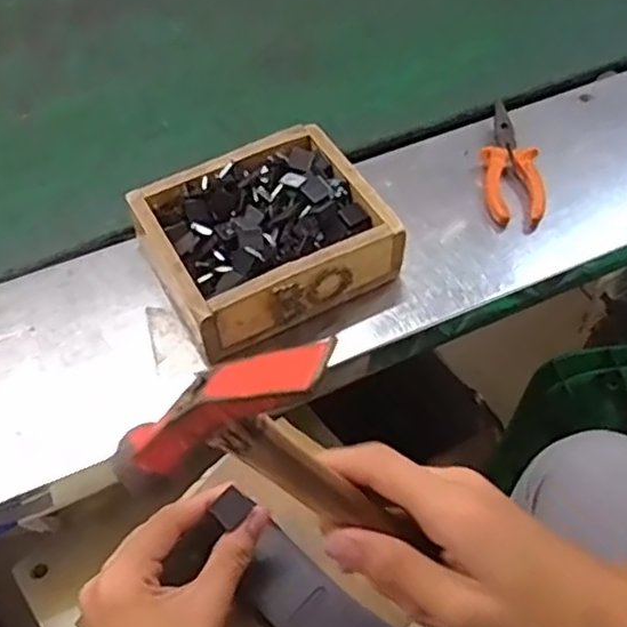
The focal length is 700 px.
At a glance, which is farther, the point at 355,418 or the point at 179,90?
the point at 355,418

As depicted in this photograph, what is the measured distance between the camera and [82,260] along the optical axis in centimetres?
61.1

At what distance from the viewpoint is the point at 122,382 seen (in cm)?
53.8

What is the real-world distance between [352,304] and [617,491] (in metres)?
0.264

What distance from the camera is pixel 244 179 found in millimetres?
582

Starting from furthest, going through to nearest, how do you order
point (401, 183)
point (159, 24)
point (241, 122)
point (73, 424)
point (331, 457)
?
1. point (159, 24)
2. point (241, 122)
3. point (401, 183)
4. point (73, 424)
5. point (331, 457)

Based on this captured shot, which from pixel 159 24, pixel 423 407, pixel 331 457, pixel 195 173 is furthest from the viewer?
pixel 423 407

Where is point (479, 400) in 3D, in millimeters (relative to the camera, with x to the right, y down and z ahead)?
(253, 132, 1083)

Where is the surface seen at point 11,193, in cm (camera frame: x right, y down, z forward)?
(-30.3, -12.1, 69.6)

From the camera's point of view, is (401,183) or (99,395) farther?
(401,183)

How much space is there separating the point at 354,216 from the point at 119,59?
0.382m

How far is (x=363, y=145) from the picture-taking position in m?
0.740

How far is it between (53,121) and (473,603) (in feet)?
2.103

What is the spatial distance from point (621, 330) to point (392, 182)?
2.556 ft

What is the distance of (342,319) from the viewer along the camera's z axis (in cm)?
59.1

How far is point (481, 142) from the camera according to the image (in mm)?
682

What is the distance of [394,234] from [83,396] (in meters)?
0.269

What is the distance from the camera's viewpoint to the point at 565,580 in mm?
296

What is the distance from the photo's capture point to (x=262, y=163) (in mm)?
597

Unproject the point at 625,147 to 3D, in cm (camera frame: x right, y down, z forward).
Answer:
(30.6, -16.3, 69.9)

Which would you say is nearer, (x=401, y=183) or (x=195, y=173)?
(x=195, y=173)

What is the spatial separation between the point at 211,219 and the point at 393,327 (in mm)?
171

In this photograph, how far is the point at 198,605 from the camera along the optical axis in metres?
0.354
